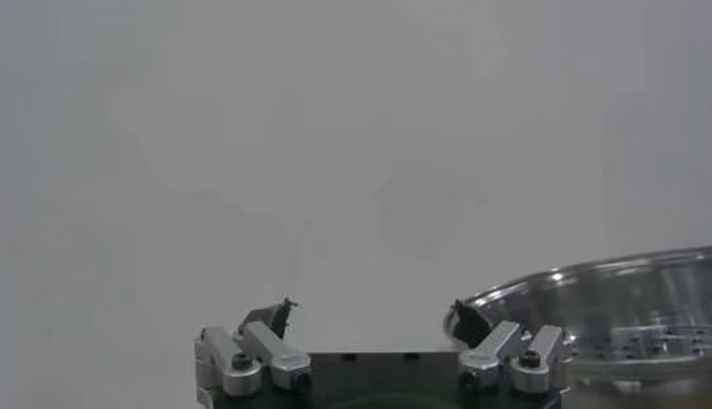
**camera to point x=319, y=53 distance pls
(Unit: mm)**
approximately 601 millimeters

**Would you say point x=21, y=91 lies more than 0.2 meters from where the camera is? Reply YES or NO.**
YES

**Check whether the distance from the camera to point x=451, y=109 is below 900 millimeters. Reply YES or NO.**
YES

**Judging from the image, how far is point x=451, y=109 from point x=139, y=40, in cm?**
approximately 43.5 centimeters

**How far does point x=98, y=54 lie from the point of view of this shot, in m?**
approximately 0.563 meters

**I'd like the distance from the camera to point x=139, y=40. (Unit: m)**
approximately 0.568 meters

